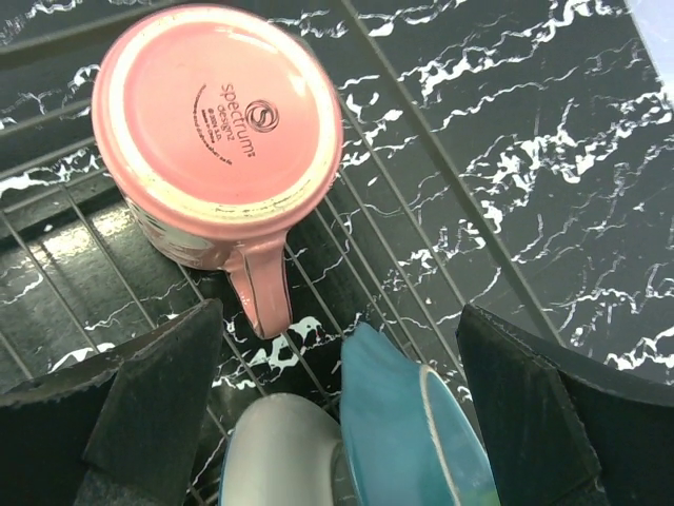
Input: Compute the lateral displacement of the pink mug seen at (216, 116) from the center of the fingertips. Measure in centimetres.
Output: Left by 4 cm
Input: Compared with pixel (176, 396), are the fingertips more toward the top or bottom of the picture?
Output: Top
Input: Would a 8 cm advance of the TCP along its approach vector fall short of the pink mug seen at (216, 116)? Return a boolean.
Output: False
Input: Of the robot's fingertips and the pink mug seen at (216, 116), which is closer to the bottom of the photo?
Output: The robot's fingertips
